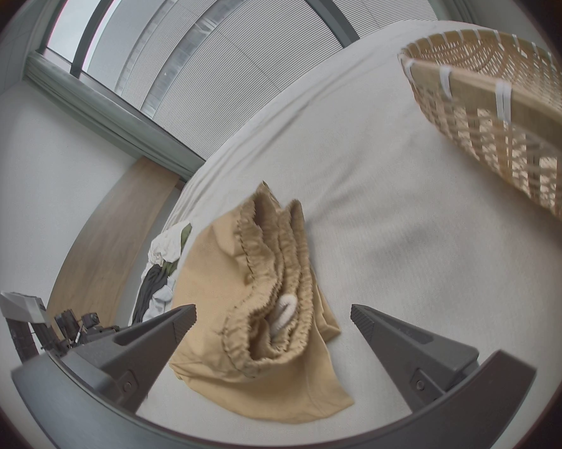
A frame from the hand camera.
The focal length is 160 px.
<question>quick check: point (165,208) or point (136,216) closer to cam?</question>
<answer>Point (136,216)</answer>
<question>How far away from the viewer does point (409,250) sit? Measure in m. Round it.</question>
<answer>About 0.09 m</answer>
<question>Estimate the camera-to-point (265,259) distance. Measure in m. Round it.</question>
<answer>About 0.13 m</answer>
